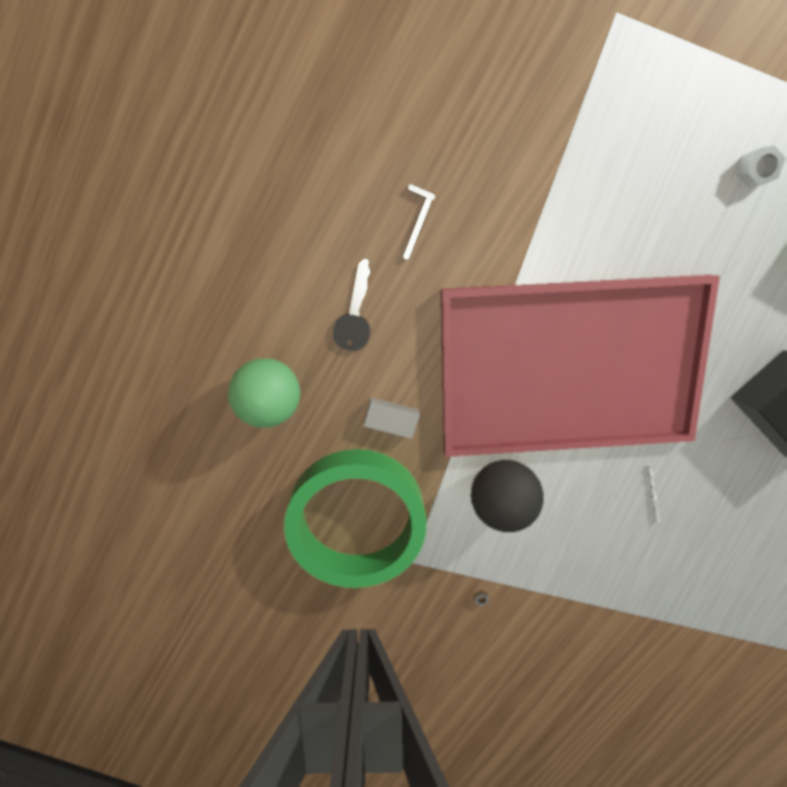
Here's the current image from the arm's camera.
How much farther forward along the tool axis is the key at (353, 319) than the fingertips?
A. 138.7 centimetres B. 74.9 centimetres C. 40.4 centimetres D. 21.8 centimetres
D. 21.8 centimetres
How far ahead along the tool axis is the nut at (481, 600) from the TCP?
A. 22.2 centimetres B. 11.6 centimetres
A. 22.2 centimetres
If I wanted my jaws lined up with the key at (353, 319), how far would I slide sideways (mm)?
Left: 17 millimetres.
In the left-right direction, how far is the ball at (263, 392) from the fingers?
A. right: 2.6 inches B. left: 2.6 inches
B. left: 2.6 inches
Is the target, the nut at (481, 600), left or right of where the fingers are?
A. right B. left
A. right
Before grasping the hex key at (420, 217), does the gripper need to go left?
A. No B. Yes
A. No
